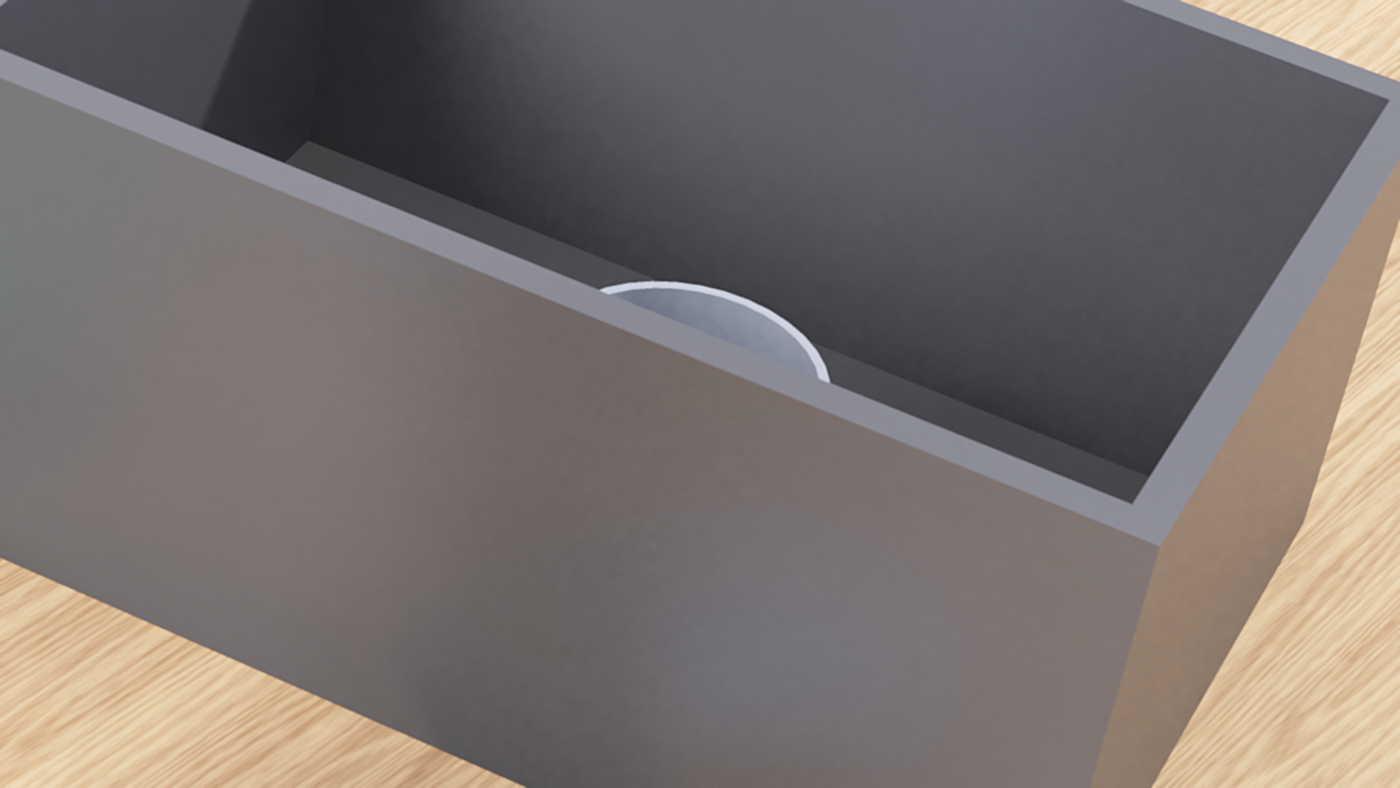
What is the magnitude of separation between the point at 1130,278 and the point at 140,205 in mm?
344

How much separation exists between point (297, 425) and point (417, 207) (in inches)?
10.36

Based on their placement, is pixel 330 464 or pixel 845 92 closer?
pixel 330 464

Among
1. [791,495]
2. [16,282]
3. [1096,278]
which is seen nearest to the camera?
[791,495]

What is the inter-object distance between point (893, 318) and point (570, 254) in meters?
0.117

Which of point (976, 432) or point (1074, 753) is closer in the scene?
point (1074, 753)

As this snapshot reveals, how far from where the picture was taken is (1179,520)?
1.101 metres

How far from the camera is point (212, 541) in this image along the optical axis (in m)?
1.228

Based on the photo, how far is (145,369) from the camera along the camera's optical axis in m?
1.204

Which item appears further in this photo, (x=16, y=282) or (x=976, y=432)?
(x=976, y=432)

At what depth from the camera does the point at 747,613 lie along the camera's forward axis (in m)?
1.156

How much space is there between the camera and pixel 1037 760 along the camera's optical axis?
1.139m

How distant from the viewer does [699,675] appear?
46.26 inches

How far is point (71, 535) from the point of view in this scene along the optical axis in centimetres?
125.2

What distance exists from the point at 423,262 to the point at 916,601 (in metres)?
0.162

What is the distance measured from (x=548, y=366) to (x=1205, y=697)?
0.912 ft

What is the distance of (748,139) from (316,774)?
11.27 inches

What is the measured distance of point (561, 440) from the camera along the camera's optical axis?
3.780 feet

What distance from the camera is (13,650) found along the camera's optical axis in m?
1.238

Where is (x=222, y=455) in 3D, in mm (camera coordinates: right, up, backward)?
(-137, -18, -1209)

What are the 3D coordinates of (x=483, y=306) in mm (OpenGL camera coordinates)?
(-59, 24, -1139)

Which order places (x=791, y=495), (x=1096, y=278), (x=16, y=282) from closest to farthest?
(x=791, y=495)
(x=16, y=282)
(x=1096, y=278)

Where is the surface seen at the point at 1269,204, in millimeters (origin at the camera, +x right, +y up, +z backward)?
(178, 59, -1314)
